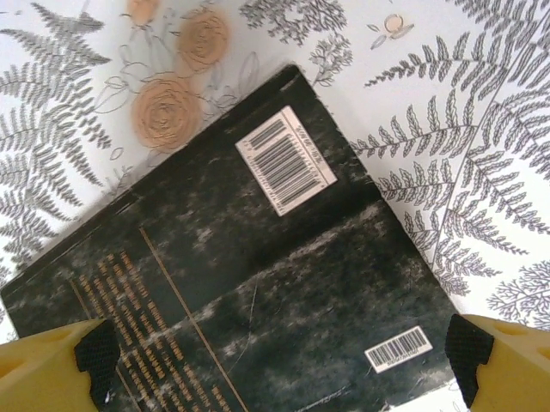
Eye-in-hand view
1. Distance of the surface at 387,120 from the lens? [centimetres]
14.8
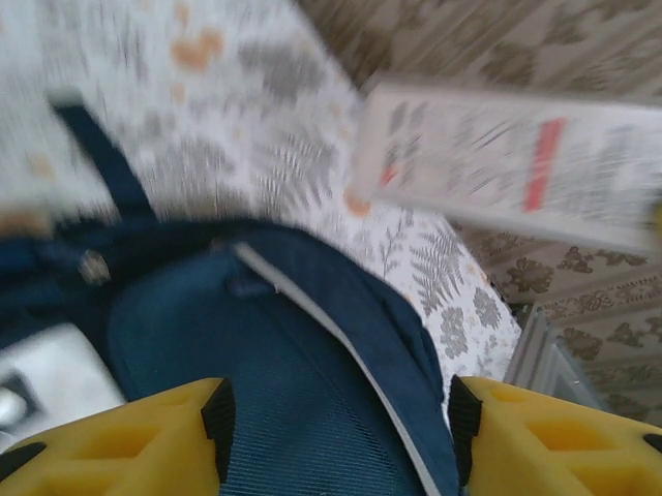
2. Distance of the surface at 630,442 from the lens? [centimetres]
6.2
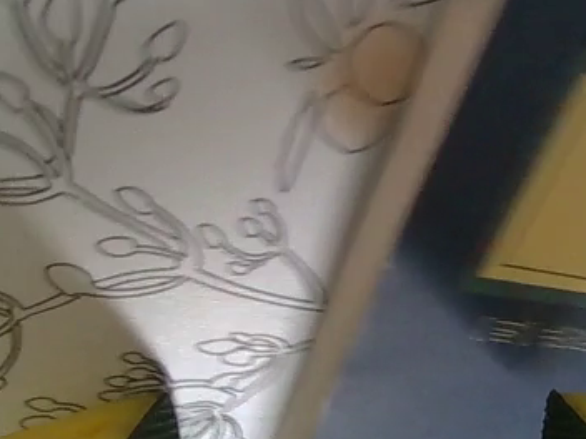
3. Distance of the surface at 140,112 from the lens? [centimetres]
7.6
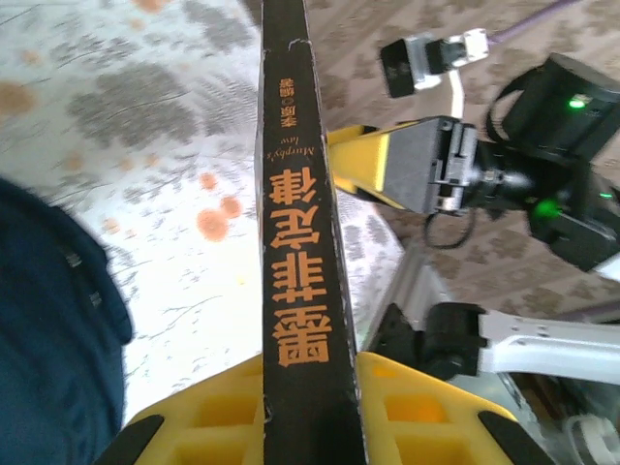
4. Distance of the surface at 56,225 from the lens? [centimetres]
25.0
